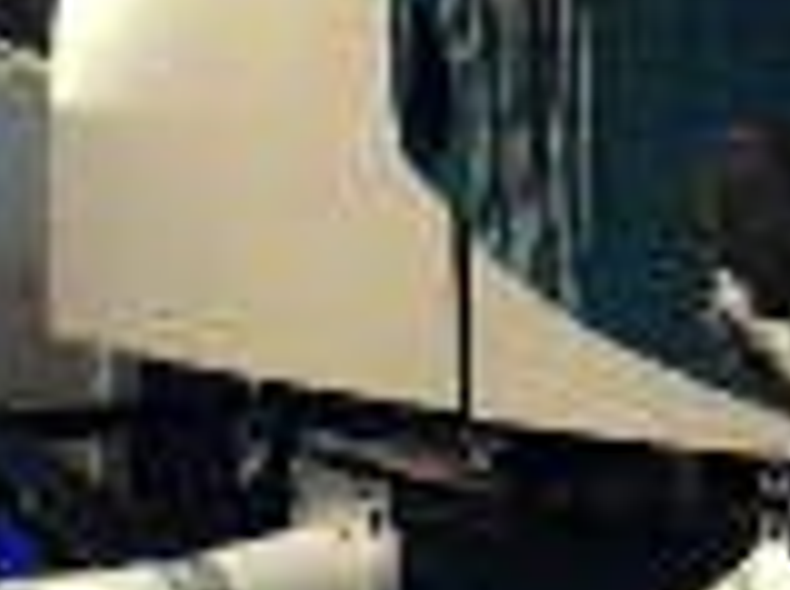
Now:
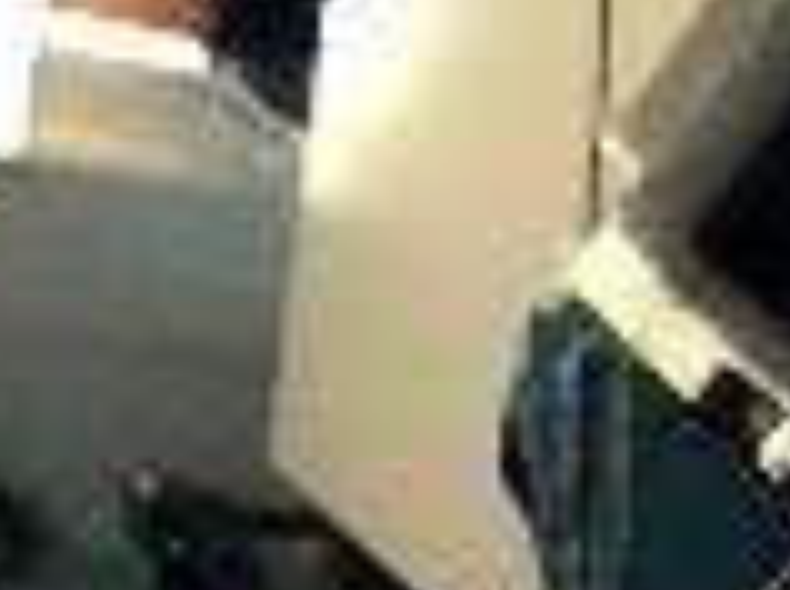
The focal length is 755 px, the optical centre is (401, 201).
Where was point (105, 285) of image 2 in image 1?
out of view
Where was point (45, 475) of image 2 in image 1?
out of view
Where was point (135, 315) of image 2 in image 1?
out of view
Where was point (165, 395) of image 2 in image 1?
out of view
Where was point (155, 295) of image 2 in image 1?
out of view
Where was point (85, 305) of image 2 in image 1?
out of view
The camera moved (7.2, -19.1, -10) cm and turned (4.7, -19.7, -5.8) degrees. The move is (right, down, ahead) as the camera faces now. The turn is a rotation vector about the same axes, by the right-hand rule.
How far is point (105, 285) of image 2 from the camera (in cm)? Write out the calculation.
In image 1: out of view, so can't triangulate
Depth by eye ≈ 221.5 cm
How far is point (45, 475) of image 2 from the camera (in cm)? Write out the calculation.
In image 1: out of view, so can't triangulate
Depth by eye ≈ 222.5 cm
